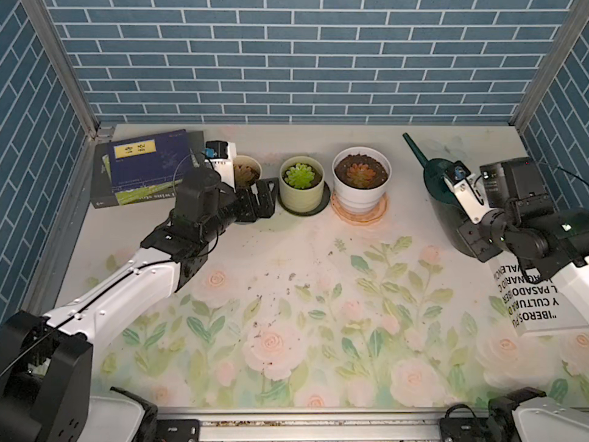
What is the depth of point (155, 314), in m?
0.898
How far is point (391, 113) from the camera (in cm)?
125.0
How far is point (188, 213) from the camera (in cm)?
64.9
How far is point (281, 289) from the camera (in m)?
0.937
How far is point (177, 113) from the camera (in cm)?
125.0
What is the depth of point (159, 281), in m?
0.574
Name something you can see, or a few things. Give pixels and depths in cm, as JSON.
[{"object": "dark green round saucer", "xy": [326, 200], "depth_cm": 106.1}, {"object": "bright green succulent", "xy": [300, 175], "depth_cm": 100.7}, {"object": "dark blue Chinese book", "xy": [138, 162], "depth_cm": 105.0}]
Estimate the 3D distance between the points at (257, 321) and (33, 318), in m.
0.505
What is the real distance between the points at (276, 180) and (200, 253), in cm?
22.4
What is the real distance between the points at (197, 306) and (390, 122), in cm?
72.4
